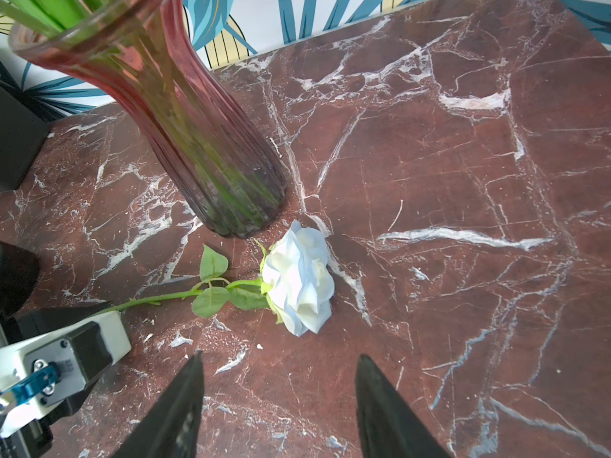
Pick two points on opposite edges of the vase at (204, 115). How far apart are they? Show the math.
True size ≈ 19.0 cm
Edge pixels: (93, 13), (284, 187)
Size in pixels = √((284 - 93)² + (187 - 13)²) = 258 px
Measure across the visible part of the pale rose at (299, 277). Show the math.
True size ≈ 5.0 cm
Edge pixels: (265, 283), (329, 273)
Size in pixels = √((329 - 265)² + (283 - 273)²) = 65 px
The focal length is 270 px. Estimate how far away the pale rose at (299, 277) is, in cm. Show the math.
Depth = focal length · true size / size in pixels = 270 · 5.0 / 65 = 20.8 cm
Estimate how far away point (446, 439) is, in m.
0.19
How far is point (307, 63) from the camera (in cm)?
40.0
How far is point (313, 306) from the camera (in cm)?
19.9
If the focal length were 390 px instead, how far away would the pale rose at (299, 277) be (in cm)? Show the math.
Depth = focal length · true size / size in pixels = 390 · 5.0 / 65 = 30.0 cm
